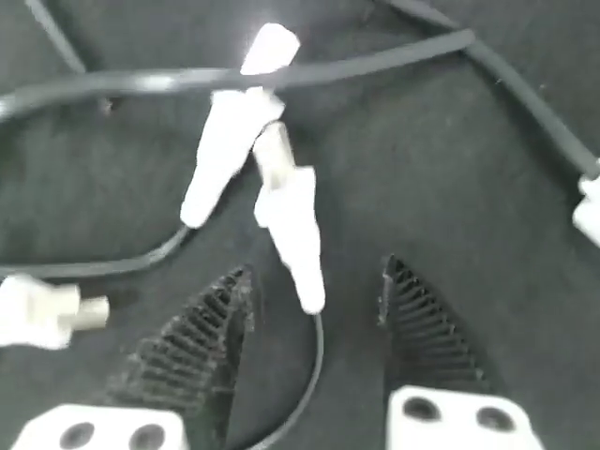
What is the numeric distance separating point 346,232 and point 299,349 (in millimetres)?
44

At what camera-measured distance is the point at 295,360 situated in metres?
0.146

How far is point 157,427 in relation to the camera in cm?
7.3

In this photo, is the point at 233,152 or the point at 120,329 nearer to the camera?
the point at 233,152

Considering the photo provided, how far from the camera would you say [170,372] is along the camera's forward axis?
0.290ft

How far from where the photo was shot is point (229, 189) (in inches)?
4.94

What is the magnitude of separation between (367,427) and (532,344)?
6.7 centimetres

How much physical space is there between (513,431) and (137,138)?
10.9 centimetres

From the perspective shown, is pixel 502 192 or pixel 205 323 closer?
pixel 205 323

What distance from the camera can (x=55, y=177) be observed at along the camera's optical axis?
0.119 m

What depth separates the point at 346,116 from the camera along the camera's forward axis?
123mm

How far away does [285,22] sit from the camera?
4.49 inches

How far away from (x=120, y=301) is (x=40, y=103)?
0.061 metres

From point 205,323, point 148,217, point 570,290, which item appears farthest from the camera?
point 570,290

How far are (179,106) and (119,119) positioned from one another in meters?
0.017

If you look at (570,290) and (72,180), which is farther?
(570,290)

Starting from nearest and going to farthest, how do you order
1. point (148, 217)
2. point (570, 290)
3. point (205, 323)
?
1. point (205, 323)
2. point (148, 217)
3. point (570, 290)

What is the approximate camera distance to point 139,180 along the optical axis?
122 millimetres

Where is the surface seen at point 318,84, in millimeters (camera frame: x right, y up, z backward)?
(7, 37, -119)

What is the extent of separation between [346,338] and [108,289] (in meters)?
0.078

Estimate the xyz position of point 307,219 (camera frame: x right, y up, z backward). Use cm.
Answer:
(0.3, -0.1, -11.8)

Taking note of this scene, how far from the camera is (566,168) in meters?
0.135

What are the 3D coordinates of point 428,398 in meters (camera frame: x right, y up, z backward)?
(0.024, -0.033, -0.077)
